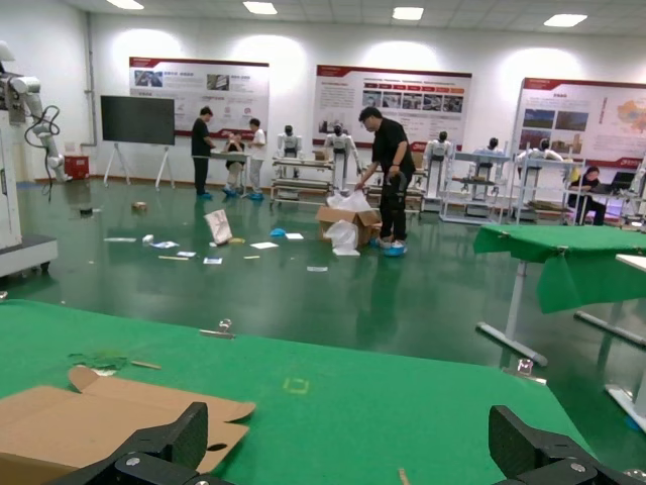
| the point at column 340, row 261 depth estimate | 391 cm |
| farther from lens, the point at column 356, row 313 or the point at column 306, row 388 | the point at column 356, row 313 |
| estimated depth of the point at column 199, row 262 | 361 cm |
| the point at column 449, row 270/the point at column 581, row 167 closer to camera | the point at column 449, row 270 |
| the point at column 156, row 216 depth value | 503 cm |
| 3D distance between the point at column 156, row 216 and the point at column 306, row 388 | 489 cm |
